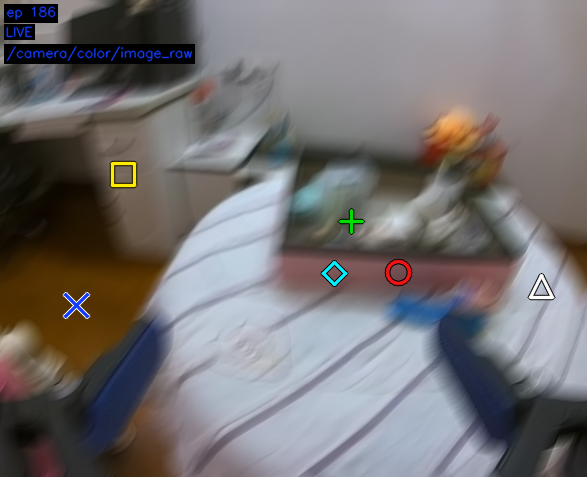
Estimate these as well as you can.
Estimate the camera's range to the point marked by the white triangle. Around 13.1 inches.
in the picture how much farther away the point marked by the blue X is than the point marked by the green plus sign Around 29.8 inches.
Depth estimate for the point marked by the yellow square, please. Around 45.8 inches.
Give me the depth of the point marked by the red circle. Around 12.8 inches.
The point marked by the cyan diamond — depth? Around 13.1 inches.
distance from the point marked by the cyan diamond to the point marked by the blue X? Around 51.3 inches.
